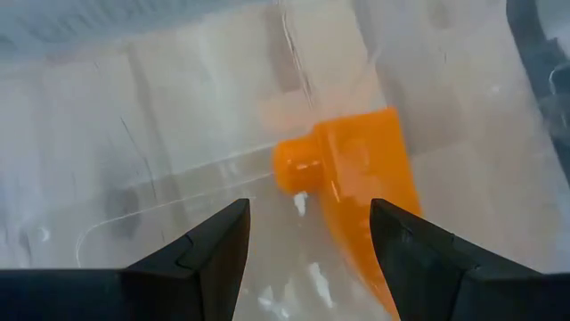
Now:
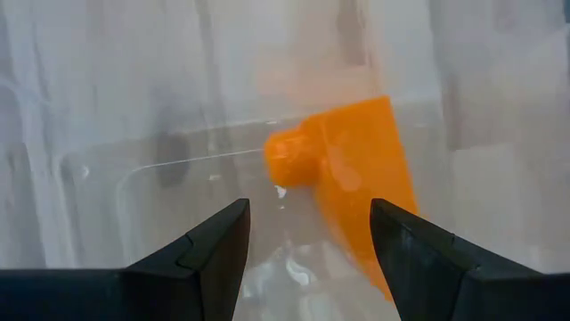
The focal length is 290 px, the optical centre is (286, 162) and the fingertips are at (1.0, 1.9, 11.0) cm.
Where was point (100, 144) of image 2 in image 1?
[55, 208]
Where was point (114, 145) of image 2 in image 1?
[68, 207]
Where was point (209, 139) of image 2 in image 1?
[156, 189]
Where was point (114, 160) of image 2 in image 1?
[70, 221]
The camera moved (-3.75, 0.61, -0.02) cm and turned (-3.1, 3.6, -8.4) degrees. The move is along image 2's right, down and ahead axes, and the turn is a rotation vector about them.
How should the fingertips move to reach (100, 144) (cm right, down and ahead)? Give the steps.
Same point in image 1: (55, 208)
Lens distortion: small
With the camera's turn undone = (55, 208) rotated by (3.1, -3.6, 8.4) degrees = (21, 157)
Parallax in x = 21 - 100 = -79 px
Pixels from centre = 21 - 286 = -265 px
Depth = (focal length * move right - pixels from centre * move ahead) / parallax = (290 * (-3.75) - (-265) * (-0.02)) / (-79) = (-1087.5 - 5.3) / (-79) = -1092.8 / (-79) = 13.8 cm
Right of the camera ≈ -9.0 cm
Down from the camera ≈ -0.9 cm
From the fingertips = (right, down, depth) - fingertips = (-9.0, -0.9, 13.8) - (1.0, 1.9, 11.0) = (-10.0, -2.8, 2.8) cm
Between the fingers? no
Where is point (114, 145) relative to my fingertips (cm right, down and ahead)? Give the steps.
Same point in image 1: (68, 207)
Lens distortion: small
With the camera's turn undone = (68, 207) rotated by (3.1, -3.6, 8.4) degrees = (36, 158)
Parallax in x = 36 - 114 = -78 px
Pixels from centre = 36 - 286 = -250 px
Depth = (focal length * move right - pixels from centre * move ahead) / parallax = (290 * (-3.75) - (-250) * (-0.02)) / (-78) = (-1087.5 - 5) / (-78) = -1092.5 / (-78) = 14.0 cm
Right of the camera = (x - centre x) * depth / focal length = (114 - 286) * 14.0 / 290 = -8.3 cm
Down from the camera = (y - centre y) * depth / focal length = (145 - 162) * 14.0 / 290 = -0.8 cm
From the fingertips = (right, down, depth) - fingertips = (-8.3, -0.8, 14.0) - (1.0, 1.9, 11.0) = (-9.3, -2.7, 3.0) cm
Between the fingers? no
